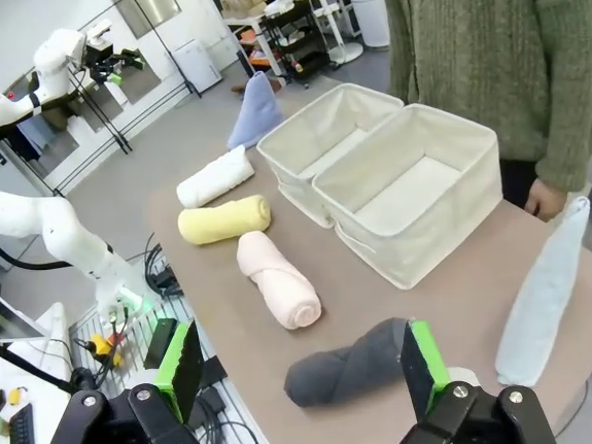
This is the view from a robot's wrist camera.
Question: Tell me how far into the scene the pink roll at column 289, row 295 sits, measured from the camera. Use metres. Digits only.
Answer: 0.602

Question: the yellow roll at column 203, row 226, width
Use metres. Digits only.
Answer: 0.074

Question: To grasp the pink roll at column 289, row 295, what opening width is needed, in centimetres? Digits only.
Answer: 7.2

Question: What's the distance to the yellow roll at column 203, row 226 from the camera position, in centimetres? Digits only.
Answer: 83.7

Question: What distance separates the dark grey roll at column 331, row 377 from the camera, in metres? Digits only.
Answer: 0.487

